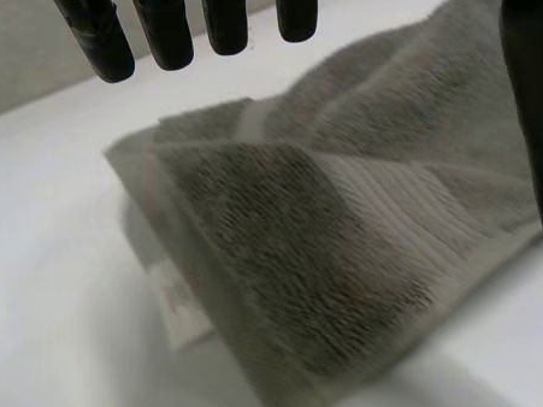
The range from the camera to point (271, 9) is 0.791 m.
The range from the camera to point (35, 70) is 0.680 m.
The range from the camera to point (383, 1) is 0.661 m.
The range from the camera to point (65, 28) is 0.679 m.
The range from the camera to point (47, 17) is 0.664 m.
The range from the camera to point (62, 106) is 0.616 m.
